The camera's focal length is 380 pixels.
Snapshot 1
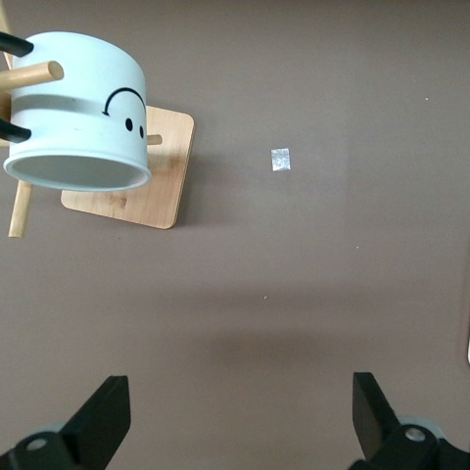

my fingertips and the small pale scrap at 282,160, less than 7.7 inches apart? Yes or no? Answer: No
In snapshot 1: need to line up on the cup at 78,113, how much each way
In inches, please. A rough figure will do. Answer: About 4 inches to the left and 5 inches up.
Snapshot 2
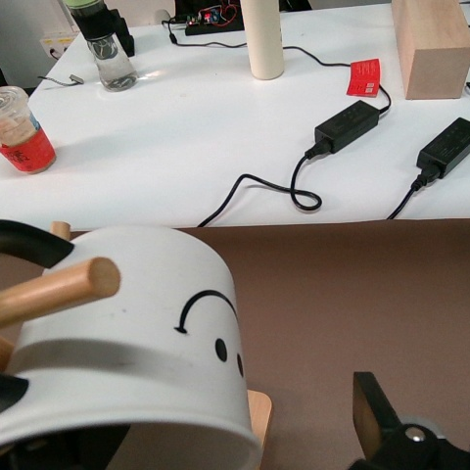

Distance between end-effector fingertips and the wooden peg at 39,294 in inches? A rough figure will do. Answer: approx 4 inches
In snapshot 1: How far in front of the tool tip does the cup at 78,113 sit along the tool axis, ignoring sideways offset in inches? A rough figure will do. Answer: Around 3 inches to go.
